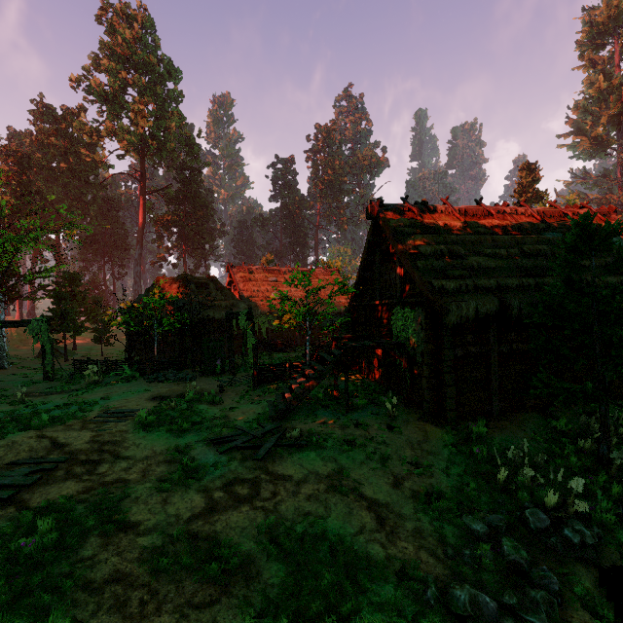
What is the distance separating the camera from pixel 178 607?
13.4 ft

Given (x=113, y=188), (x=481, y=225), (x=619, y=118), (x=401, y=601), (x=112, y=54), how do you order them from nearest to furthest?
(x=401, y=601) < (x=481, y=225) < (x=112, y=54) < (x=619, y=118) < (x=113, y=188)

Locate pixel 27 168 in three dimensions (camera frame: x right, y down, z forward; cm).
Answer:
(-4059, -2040, 4456)

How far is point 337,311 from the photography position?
30781mm

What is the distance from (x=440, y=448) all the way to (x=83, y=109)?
235ft

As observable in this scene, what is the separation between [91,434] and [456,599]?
9.87 m

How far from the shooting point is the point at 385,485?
6969mm

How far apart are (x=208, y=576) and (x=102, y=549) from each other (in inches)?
74.6

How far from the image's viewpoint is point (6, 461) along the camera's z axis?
787 cm

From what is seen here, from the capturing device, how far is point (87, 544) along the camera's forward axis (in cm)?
503

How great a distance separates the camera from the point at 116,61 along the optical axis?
163 ft

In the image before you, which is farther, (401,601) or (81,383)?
(81,383)

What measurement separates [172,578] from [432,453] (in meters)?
6.45

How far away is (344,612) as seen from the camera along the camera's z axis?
4.07 meters

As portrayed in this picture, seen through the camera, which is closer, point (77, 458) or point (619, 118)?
point (77, 458)

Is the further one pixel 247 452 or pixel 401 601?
pixel 247 452

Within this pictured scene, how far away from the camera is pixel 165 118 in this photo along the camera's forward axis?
52.4 metres

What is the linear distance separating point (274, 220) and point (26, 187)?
1685 inches

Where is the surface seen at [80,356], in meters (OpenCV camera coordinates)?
(-22.14, 4.33, 29.83)

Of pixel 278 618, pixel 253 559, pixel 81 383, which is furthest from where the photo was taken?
pixel 81 383

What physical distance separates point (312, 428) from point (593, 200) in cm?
8648

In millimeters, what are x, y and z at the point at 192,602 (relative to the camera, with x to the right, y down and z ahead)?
(-1602, 3903, 4184)

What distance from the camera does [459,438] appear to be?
27.7ft
